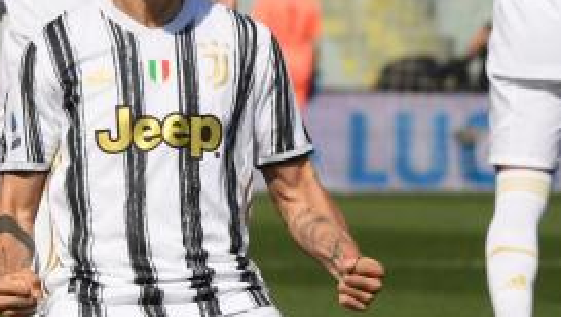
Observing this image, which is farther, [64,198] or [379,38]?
[379,38]

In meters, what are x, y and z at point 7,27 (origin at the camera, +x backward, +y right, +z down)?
(-15.19, -0.69, -0.33)

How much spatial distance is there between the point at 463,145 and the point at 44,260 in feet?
115

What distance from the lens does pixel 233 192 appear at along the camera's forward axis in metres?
12.5

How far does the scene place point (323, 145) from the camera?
162ft

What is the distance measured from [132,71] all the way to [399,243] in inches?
898

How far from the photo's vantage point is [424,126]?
49.5 m

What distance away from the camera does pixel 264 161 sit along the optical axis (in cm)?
1258

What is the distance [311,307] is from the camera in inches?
1007

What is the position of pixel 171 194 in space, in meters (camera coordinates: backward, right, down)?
(-12.35, -0.22, 0.07)

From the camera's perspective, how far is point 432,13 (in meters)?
54.6

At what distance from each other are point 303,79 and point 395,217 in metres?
9.38

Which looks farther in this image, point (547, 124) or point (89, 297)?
point (547, 124)

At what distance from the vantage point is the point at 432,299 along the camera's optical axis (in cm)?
2655

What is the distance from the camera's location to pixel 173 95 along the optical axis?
12350 mm

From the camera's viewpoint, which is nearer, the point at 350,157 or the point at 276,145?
the point at 276,145

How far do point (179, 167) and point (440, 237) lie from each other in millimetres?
24208

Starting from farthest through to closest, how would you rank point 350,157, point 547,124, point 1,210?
point 350,157
point 547,124
point 1,210

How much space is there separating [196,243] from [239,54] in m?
0.40

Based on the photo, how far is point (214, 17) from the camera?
1252cm

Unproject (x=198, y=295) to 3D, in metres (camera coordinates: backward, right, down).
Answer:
(-12.42, -0.17, 0.28)

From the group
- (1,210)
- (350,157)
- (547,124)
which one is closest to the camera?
(1,210)

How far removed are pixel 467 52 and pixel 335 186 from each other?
11.7 feet
